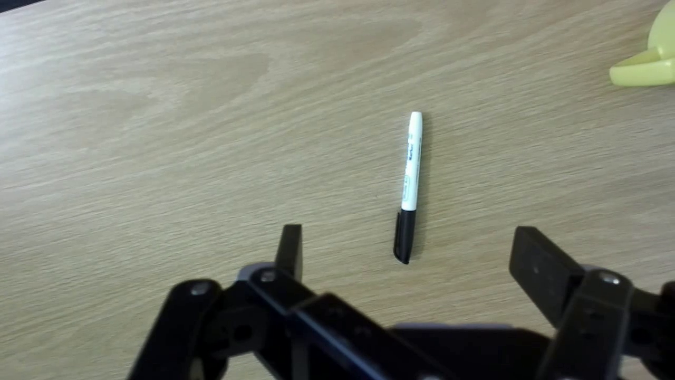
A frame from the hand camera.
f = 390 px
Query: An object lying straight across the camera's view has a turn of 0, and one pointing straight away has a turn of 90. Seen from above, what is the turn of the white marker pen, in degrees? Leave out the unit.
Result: 85
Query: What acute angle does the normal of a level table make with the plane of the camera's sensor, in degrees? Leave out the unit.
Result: 76
